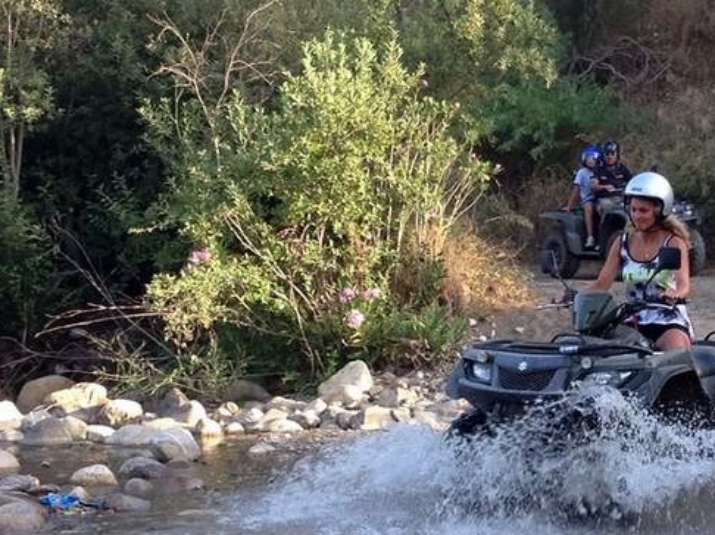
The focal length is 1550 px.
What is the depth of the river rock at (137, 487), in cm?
1032.0
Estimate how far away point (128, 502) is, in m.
9.812
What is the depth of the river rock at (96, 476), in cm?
1085.9
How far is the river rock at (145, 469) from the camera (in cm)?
1107.8
